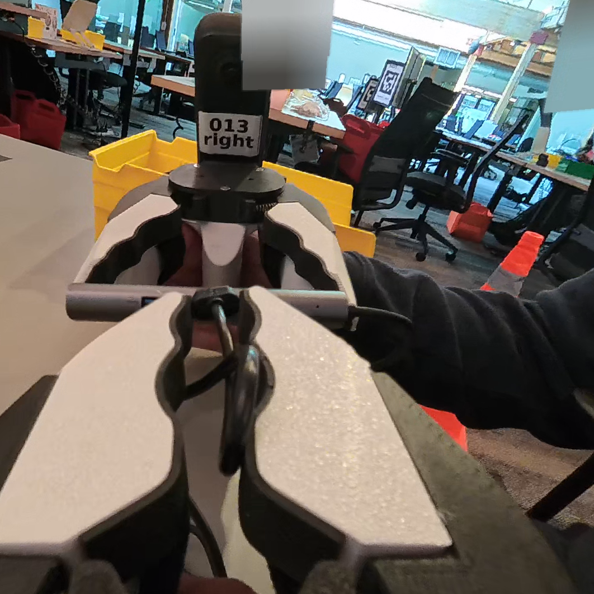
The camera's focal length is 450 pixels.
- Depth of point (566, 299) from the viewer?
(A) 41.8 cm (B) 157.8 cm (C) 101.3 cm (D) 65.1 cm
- (A) 41.8 cm
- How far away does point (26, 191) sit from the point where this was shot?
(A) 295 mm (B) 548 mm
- (B) 548 mm
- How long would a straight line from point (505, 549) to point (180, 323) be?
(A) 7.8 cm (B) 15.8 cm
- (A) 7.8 cm
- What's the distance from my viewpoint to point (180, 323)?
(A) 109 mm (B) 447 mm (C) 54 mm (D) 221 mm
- (A) 109 mm
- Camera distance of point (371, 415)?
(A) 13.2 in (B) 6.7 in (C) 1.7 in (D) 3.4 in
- (D) 3.4 in
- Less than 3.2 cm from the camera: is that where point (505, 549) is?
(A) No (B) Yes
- (A) No
